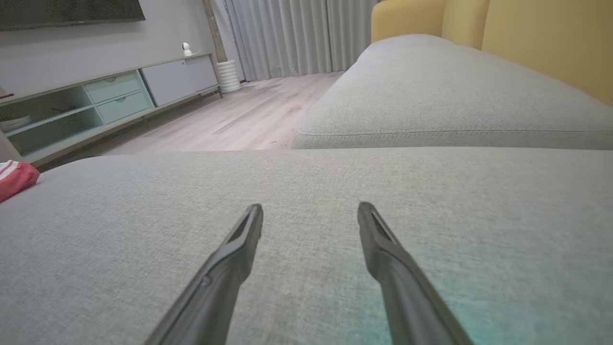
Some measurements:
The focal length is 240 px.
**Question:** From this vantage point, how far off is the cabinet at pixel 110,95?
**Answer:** 1.690 m

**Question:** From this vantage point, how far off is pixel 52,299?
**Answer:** 0.126 m

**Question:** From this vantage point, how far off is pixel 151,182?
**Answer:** 0.243 m

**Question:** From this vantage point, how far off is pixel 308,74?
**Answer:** 3.393 m

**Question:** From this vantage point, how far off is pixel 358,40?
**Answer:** 3.010 m

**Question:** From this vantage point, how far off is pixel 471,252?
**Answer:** 0.112 m

